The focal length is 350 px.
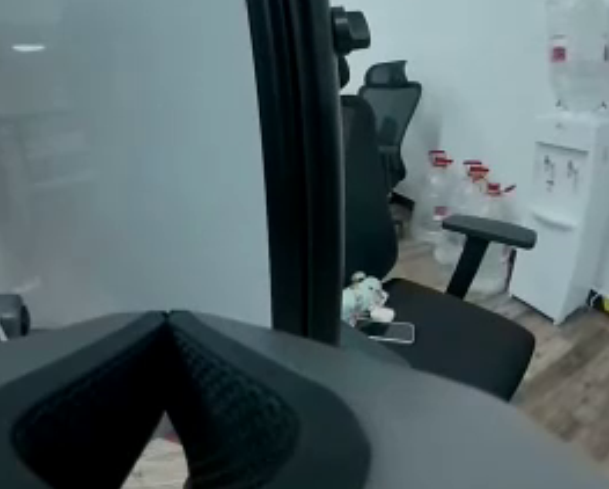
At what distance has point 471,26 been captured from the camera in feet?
5.787

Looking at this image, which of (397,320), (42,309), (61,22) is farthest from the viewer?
(397,320)

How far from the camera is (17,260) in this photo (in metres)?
0.230

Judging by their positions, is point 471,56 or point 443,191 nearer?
point 471,56

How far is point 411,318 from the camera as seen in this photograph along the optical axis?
104.7 centimetres

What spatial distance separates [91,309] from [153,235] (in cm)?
9.4

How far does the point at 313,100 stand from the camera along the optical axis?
0.166 m

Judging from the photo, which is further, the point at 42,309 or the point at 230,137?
the point at 42,309

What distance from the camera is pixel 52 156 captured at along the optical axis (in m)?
0.189

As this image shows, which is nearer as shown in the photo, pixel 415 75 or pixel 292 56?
pixel 292 56

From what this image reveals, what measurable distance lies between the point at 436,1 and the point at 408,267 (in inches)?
60.51

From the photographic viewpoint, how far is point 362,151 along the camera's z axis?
1117 millimetres

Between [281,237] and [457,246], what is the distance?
2.076 m

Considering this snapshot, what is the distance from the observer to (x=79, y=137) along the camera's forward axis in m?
0.183

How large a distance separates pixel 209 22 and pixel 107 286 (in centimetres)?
19.5

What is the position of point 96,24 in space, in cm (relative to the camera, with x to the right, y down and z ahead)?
(-11.6, -12.7, 15.1)

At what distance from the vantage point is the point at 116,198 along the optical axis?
0.201 metres

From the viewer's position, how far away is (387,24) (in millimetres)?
2144

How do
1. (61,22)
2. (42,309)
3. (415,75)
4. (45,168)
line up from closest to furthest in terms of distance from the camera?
(61,22) < (45,168) < (42,309) < (415,75)

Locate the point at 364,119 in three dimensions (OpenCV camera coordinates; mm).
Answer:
(208, -386, 1120)

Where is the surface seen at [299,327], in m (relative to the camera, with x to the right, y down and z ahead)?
(-0.002, 0.051, 0.228)

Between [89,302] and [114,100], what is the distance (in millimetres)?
159

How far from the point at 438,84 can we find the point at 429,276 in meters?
1.093
